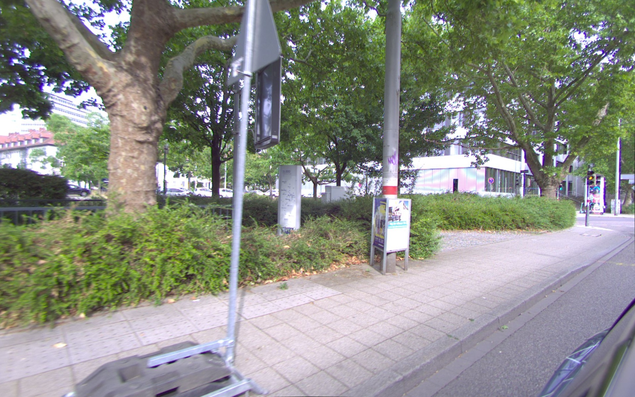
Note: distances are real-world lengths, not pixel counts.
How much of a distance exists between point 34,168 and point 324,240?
9.24 m

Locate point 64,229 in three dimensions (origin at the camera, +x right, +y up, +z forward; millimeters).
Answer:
(-2716, -369, 3585)

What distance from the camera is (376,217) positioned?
20.1 ft

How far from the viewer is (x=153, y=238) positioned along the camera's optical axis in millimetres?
3750

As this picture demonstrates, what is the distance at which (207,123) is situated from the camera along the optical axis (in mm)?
14519

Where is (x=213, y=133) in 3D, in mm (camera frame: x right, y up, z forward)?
(-4864, 2865, 16050)

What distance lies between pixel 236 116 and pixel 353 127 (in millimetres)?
11858

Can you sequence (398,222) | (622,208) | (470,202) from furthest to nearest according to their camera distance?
1. (622,208)
2. (470,202)
3. (398,222)

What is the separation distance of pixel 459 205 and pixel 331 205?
573cm

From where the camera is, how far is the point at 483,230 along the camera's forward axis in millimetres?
13646

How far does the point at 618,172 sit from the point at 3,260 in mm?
55284

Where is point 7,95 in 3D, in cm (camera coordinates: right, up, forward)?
(-1211, 379, 1299)

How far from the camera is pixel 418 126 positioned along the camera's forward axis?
86.3 ft

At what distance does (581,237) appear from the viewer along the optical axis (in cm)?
1263

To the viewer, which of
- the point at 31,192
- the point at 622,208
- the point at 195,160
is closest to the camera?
the point at 31,192

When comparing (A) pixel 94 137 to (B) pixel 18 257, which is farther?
(A) pixel 94 137

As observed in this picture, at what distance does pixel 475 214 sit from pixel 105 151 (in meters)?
22.0

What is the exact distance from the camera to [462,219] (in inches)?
547

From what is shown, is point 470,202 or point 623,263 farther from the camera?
point 470,202

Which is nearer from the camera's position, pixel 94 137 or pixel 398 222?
pixel 398 222

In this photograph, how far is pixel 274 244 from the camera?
6.61 m

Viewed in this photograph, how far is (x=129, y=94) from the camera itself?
4112 mm

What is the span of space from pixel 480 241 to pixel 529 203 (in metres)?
7.88
